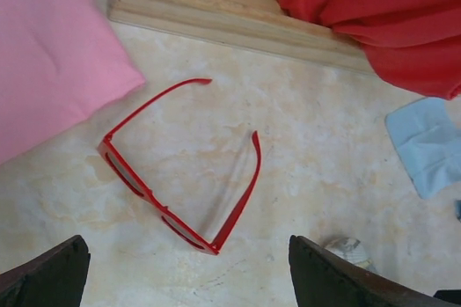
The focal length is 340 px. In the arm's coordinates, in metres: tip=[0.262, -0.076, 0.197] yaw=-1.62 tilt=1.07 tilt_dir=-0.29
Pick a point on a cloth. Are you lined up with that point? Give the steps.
Cloth: at (409, 32)
Going straight down, the gripper lands at: (112, 249)
Error right in the picture ≈ 0.234 m
Error up in the picture ≈ 0.192 m
Picture right, in the arm's axes = (cos(yaw), sin(yaw)) = (cos(-1.62), sin(-1.62)) = (-0.049, -0.999)
Picture up, in the arm's axes = (-sin(yaw), cos(yaw)) = (0.999, -0.049)
Move = error right * picture right + error up * picture up = 0.234 * (-0.049, -0.999) + 0.192 * (0.999, -0.049) = (0.180, -0.243) m
Target = tip + move = (0.262, -0.076) + (0.180, -0.243) = (0.442, -0.319) m
Distance to move = sqrt(0.180^2 + (-0.243)^2) = 0.302 m
Lined up (within 0.02 m)? 0.302 >= 0.02, so no
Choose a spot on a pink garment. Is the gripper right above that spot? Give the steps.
Pink garment: at (9, 66)
Going straight down, the gripper lands at: (112, 249)
Error right in the picture ≈ -0.093 m
Error up in the picture ≈ 0.146 m
Picture right, in the arm's axes = (cos(yaw), sin(yaw)) = (cos(-1.62), sin(-1.62)) = (-0.049, -0.999)
Picture up, in the arm's axes = (-sin(yaw), cos(yaw)) = (0.999, -0.049)
Move = error right * picture right + error up * picture up = -0.093 * (-0.049, -0.999) + 0.146 * (0.999, -0.049) = (0.150, 0.086) m
Target = tip + move = (0.262, -0.076) + (0.150, 0.086) = (0.412, 0.010) m
Distance to move = sqrt(0.150^2 + 0.086^2) = 0.173 m
Lined up (within 0.02 m)? 0.173 >= 0.02, so no
